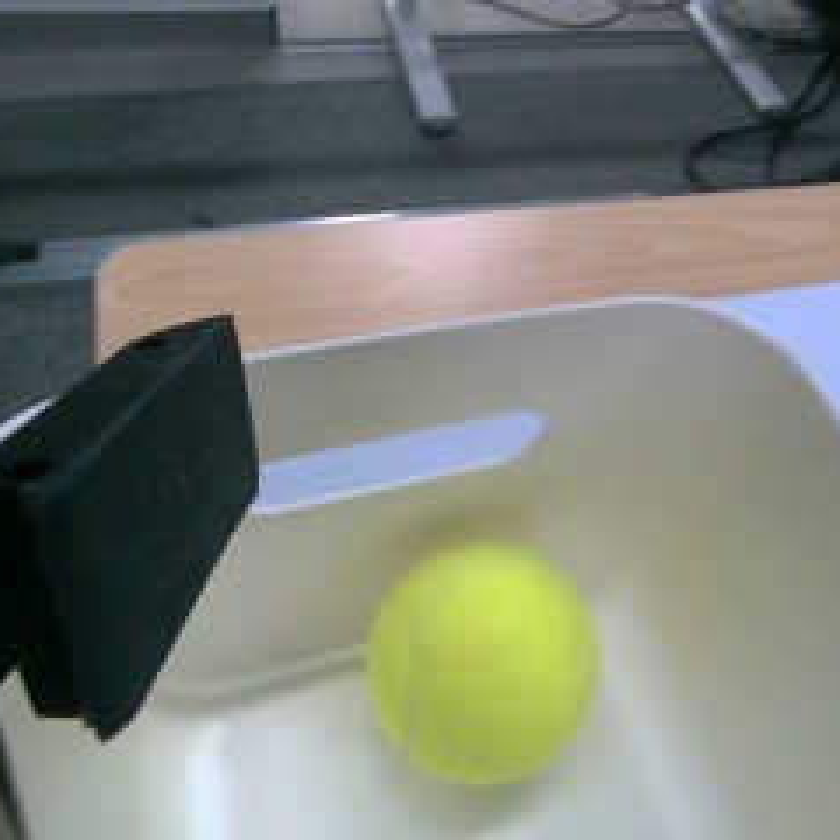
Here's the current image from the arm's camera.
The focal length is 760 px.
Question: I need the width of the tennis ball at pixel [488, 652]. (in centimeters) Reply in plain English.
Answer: Best guess: 6.8 centimeters.

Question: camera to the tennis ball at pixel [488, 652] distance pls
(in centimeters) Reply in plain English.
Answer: That's 21.0 centimeters.

